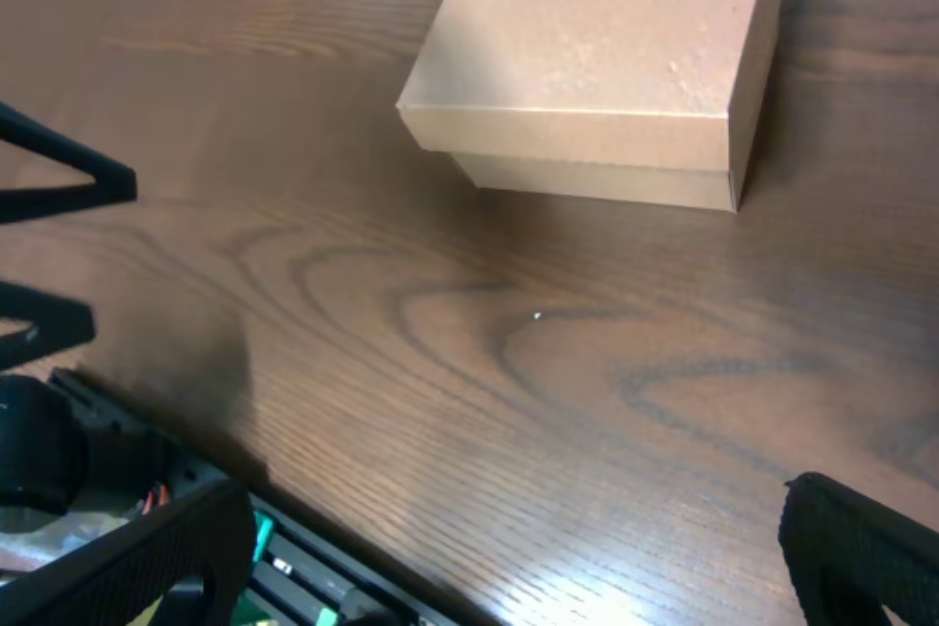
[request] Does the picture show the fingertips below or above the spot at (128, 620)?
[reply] Above.
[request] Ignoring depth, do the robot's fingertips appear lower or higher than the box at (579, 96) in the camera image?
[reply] Lower.
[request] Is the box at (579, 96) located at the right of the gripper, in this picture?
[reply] Yep.
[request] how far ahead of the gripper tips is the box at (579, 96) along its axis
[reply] 0.242 m.
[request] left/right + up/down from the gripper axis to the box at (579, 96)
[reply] Right by 0.034 m, up by 0.051 m.
